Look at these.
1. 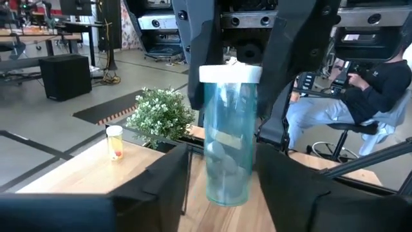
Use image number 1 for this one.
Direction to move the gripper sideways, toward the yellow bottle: left.
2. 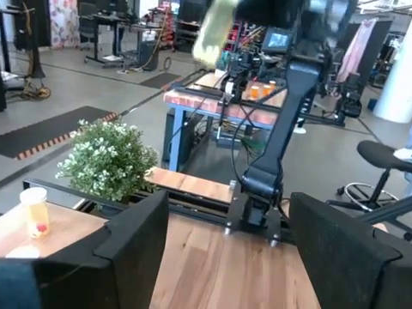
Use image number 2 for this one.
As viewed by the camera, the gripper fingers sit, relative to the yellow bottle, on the right.
